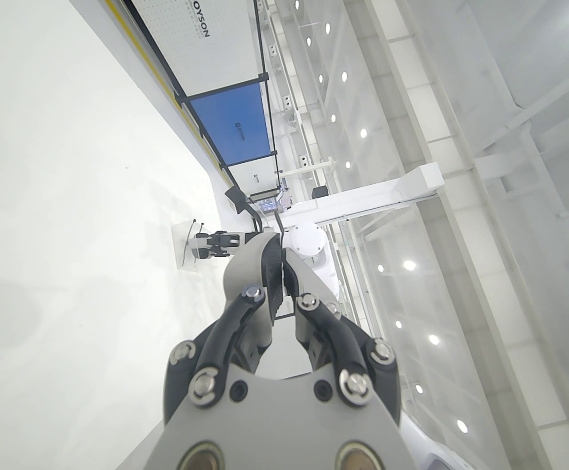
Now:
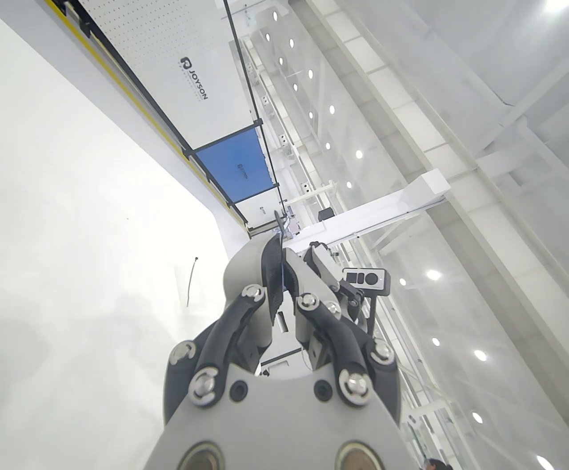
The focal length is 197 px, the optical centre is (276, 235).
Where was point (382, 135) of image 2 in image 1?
[390, 117]
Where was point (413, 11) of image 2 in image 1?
out of view
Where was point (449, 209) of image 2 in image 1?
[437, 205]
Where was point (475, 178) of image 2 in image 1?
[469, 177]
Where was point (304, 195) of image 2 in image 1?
[301, 168]
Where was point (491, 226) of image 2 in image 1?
[470, 226]
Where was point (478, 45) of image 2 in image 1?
[510, 31]
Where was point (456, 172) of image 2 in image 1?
[452, 169]
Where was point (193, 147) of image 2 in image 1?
[187, 94]
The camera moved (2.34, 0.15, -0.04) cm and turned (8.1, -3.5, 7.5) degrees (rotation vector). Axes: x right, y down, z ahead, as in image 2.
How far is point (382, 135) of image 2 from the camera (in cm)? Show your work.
Match in image 1: (390, 117)
Lens distortion: small
With the camera's turn undone = (390, 117) rotated by (-8.1, 3.5, -7.5) degrees = (383, 135)
Shift in x = 383 - 382 = 1 px, too small to triangulate
Estimated depth: about 325.4 cm
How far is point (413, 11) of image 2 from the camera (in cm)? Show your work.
Match in image 1: out of view, so can't triangulate
Estimated depth: about 245.4 cm
